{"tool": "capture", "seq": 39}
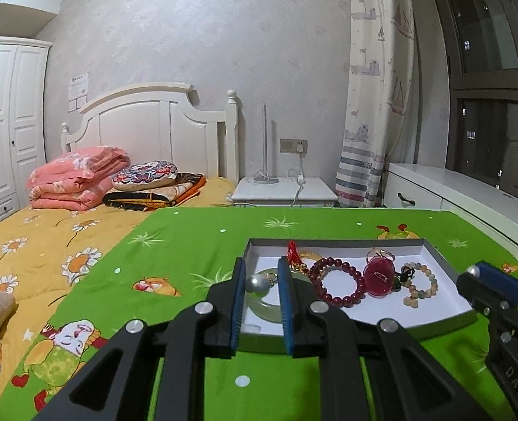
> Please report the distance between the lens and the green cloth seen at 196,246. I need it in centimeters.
36.6 centimetres
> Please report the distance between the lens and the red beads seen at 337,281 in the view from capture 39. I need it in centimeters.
27.3 centimetres
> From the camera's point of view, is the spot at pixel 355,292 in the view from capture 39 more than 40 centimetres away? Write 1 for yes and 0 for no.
0
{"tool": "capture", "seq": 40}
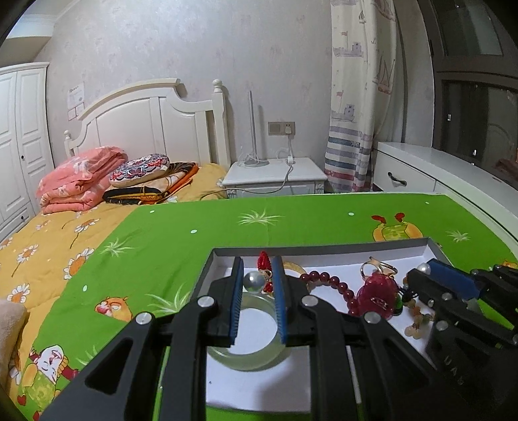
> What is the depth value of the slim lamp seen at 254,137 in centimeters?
123.9 centimetres
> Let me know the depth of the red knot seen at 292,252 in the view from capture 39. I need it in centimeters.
27.6 centimetres
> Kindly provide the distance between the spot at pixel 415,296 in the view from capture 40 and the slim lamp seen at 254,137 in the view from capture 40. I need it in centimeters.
123.3 centimetres
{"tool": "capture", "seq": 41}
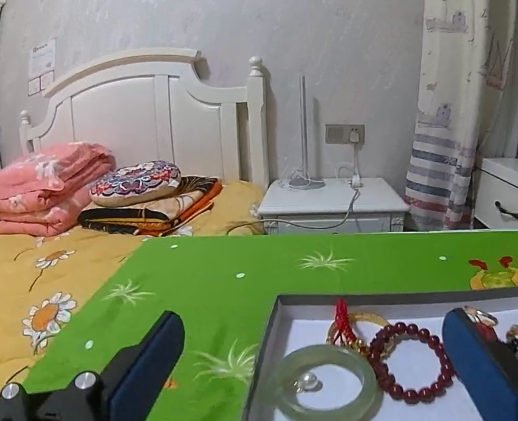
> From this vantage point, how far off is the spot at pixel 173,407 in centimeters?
20.5 centimetres
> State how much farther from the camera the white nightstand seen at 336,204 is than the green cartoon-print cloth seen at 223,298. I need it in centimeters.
73.1 centimetres
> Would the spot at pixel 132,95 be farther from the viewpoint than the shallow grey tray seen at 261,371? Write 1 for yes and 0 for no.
1
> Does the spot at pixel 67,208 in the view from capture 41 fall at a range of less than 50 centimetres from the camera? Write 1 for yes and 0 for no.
0
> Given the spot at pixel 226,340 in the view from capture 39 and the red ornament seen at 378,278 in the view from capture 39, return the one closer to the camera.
The spot at pixel 226,340 in the view from capture 39
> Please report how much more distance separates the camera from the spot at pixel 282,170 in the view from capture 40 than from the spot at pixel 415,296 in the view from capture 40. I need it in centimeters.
92.6 centimetres
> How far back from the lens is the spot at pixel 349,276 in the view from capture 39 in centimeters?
28.0 centimetres
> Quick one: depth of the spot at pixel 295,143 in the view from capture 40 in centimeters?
128.1 centimetres
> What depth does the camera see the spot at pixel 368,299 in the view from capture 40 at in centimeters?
15.2 centimetres
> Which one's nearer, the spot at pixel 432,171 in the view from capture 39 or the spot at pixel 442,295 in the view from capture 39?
The spot at pixel 442,295 in the view from capture 39
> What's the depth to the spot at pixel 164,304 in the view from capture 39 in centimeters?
23.7 centimetres
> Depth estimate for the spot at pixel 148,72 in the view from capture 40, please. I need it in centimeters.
103.9 centimetres
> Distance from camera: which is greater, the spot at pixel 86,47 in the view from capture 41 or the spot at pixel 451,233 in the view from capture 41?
The spot at pixel 86,47 in the view from capture 41
